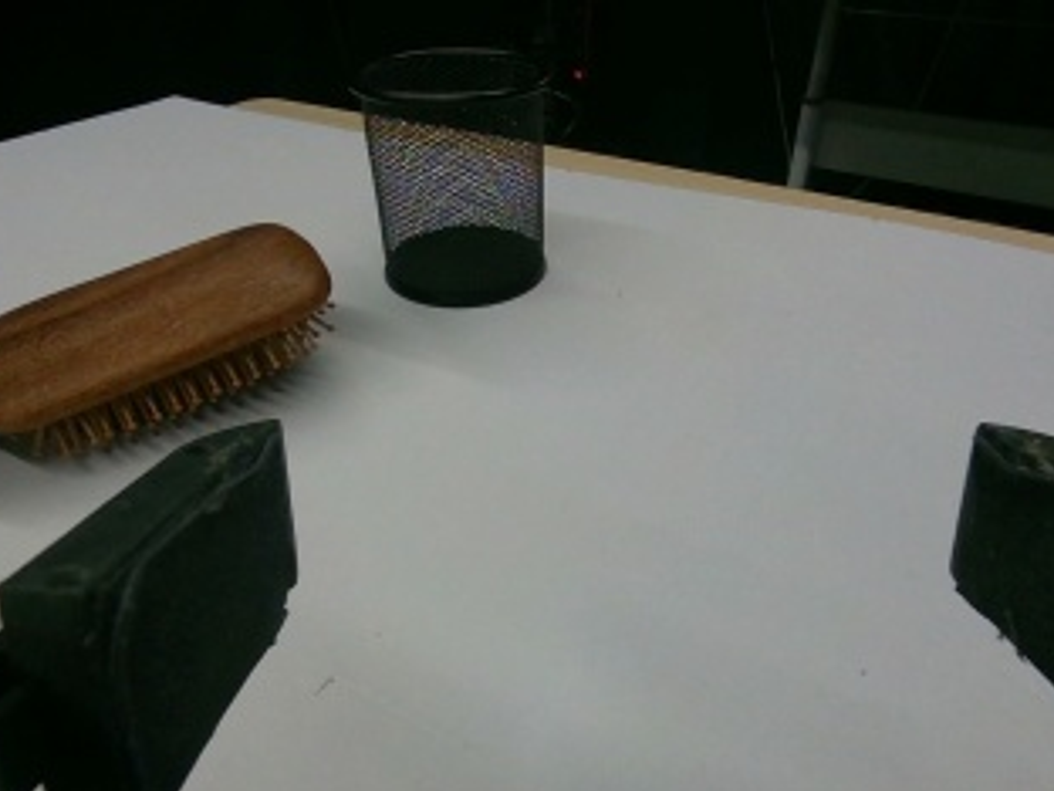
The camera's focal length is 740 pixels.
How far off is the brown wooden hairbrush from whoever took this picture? around 260 mm
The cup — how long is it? around 130 mm
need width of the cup around 76 mm
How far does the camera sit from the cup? around 291 mm
